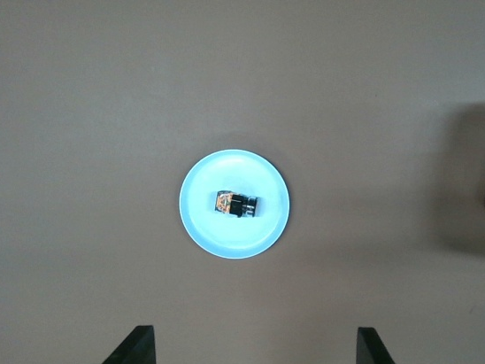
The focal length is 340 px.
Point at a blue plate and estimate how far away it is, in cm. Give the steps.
Pixel: (204, 232)
Endpoints: (179, 204), (289, 204)
Span in pixels = 289 - 179 = 110 px
Physical span ≈ 18.7 cm
Depth = focal length * physical span / span in pixels = 340 * 18.7 / 110 = 57.8 cm
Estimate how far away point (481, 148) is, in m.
0.573
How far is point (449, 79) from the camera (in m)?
0.556
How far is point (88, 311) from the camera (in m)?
0.638
